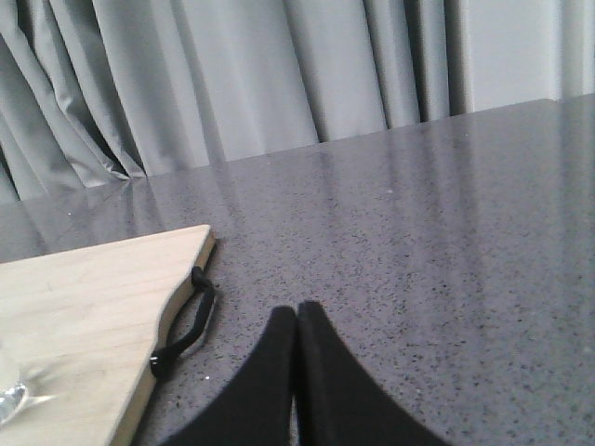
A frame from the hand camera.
Prompt: How far must I translate sideways so my jaws align with the black loop handle at <183, 327>, in mm? Return JSON. Positive means right.
Response: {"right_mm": -78}

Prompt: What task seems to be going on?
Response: Perhaps reaching toward a wooden board, though it's unclear

Prompt: How much does the wrist need to advance for the fingertips to be even with the black loop handle at <183, 327>, in mm? Return JSON.
Response: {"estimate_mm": 168}

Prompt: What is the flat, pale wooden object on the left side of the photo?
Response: It looks like a wooden board, such as a cutting board.

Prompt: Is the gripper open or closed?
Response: I can't tell for sure, because only a dark pointed shape shows at the bottom edge and no separate jaws can be made out.

